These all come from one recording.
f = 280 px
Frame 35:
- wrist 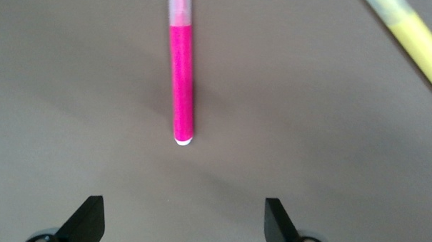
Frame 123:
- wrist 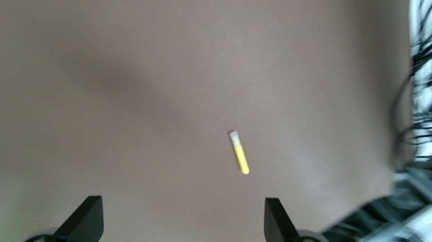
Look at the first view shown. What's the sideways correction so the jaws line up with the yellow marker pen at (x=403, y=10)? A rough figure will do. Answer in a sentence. My estimate is 13 centimeters right.
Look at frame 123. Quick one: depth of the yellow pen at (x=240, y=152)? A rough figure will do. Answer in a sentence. It's about 60 centimeters away.
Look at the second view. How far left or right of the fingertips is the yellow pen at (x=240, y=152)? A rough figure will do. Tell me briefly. Just about 9 centimeters right.
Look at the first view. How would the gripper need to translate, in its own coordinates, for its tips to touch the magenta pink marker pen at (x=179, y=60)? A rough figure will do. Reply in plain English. 1 centimeter left, 9 centimeters up and 5 centimeters forward to reach the magenta pink marker pen at (x=179, y=60).
